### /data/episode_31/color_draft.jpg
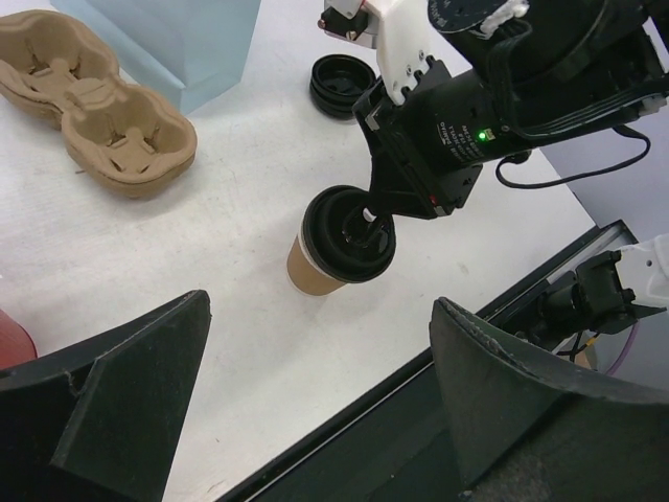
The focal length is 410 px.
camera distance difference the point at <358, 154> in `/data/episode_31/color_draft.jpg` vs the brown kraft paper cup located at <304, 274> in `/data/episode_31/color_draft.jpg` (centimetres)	16.2
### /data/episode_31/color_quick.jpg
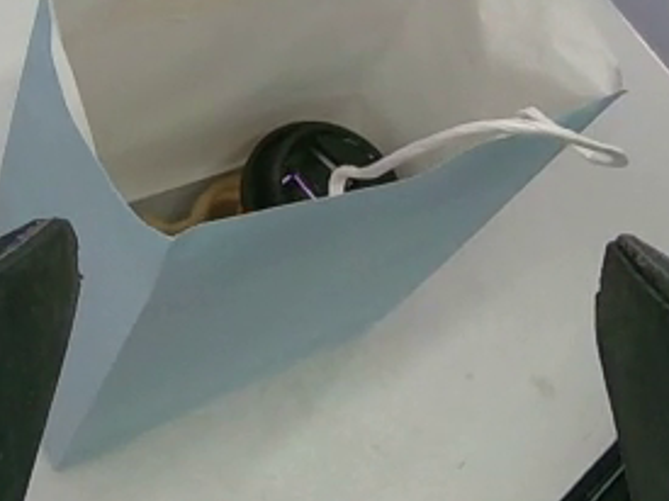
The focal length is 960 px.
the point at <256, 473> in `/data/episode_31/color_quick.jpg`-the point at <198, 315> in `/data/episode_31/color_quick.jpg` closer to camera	point at <198, 315> in `/data/episode_31/color_quick.jpg`
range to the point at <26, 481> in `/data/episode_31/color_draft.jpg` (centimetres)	6.6
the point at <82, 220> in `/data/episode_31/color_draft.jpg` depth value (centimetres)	40.3
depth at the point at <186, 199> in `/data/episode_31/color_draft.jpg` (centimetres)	45.3
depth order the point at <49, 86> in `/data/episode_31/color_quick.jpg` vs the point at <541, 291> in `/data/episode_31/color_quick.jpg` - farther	point at <541, 291> in `/data/episode_31/color_quick.jpg`
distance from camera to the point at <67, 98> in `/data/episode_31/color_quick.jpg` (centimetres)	29.6
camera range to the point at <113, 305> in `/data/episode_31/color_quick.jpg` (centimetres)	33.4
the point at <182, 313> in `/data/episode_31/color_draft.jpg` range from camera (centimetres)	12.4
